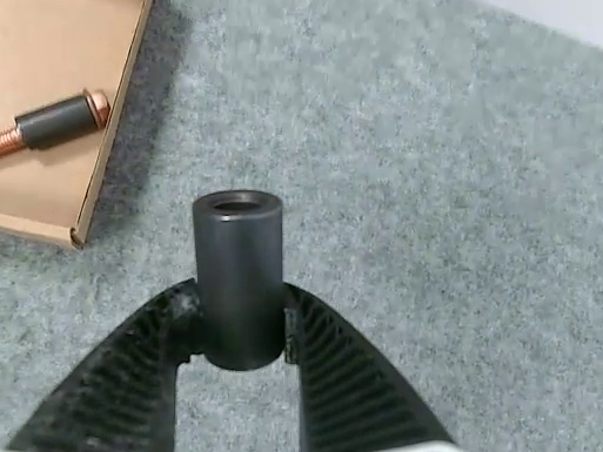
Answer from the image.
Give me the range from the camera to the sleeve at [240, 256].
112 millimeters.
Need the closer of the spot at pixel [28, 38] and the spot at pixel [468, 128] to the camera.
The spot at pixel [28, 38].
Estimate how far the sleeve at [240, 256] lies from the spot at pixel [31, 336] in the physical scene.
184 millimeters.
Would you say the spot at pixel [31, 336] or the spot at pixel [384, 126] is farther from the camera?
The spot at pixel [384, 126].
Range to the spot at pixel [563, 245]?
328 millimeters.
